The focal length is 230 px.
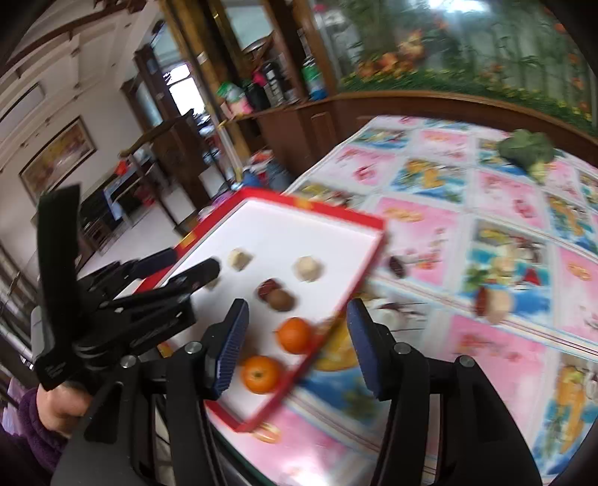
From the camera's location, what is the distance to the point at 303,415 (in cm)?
15.4

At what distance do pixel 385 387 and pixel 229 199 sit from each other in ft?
1.206

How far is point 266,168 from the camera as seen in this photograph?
169.8cm

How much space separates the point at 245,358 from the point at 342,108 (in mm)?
1479

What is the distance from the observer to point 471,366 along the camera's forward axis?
5.7cm

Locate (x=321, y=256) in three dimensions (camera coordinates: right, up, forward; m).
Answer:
(0.029, -0.012, 0.269)

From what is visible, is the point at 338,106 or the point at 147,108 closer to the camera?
the point at 338,106

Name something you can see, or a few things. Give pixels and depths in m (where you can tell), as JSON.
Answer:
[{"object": "tray", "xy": [338, 217], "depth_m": 0.294}, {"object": "tablecloth", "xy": [505, 194]}]

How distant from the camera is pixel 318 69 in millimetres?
1110

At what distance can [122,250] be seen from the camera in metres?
2.434

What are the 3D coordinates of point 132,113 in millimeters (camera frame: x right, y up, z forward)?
(-3277, 2667, 3139)

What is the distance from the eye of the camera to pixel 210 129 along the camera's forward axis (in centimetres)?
330.1

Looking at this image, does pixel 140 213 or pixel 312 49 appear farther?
pixel 140 213

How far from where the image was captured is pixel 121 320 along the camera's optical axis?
9.2cm

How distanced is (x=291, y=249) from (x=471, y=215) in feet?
0.820

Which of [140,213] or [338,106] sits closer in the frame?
[338,106]

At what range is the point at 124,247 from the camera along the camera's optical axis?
8.130 feet

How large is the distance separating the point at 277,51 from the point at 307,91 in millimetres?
559
